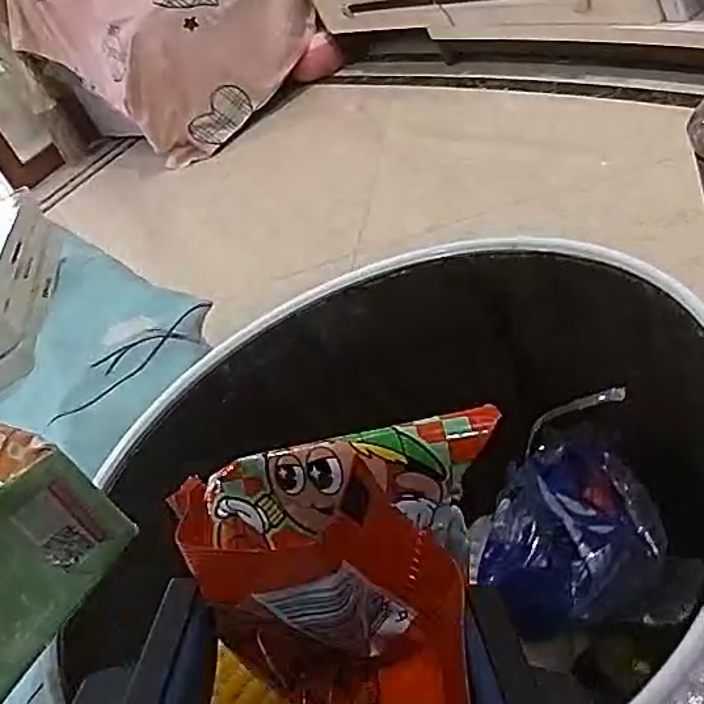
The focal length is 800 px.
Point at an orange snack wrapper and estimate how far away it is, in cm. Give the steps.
Location: (333, 593)
Edge pixels: (198, 583), (463, 601)
Size in the image = √((463 − 198)² + (601 − 583)²) = 266 px
Physical size ≈ 3.8 cm
Distance = focal length × physical size / size in the image = 800 × 3.8 / 266 = 11.4 cm
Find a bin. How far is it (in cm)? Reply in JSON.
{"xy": [522, 327], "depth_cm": 22.3}
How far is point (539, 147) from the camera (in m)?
1.227
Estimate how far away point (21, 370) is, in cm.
37.9
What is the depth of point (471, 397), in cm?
24.5
